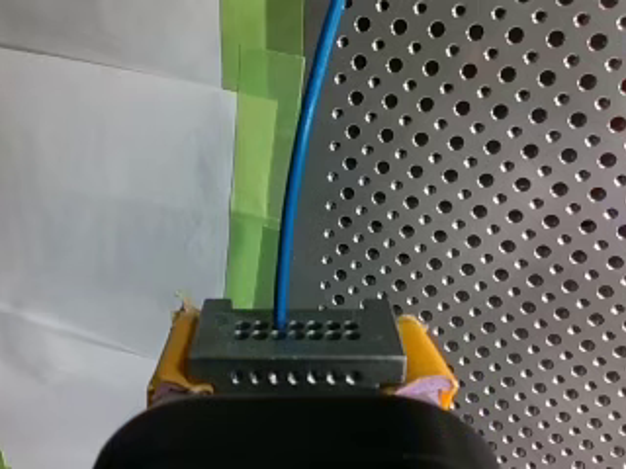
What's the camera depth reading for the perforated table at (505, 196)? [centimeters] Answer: ~35.7 centimetres
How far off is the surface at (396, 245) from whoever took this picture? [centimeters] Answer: ~38.4 centimetres
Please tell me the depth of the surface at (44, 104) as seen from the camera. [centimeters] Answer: ~41.0 centimetres
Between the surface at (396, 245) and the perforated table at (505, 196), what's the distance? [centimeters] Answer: ~7.3 centimetres
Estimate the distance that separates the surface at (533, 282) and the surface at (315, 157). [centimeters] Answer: ~15.7 centimetres
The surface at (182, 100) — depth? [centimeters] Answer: ~37.8 centimetres
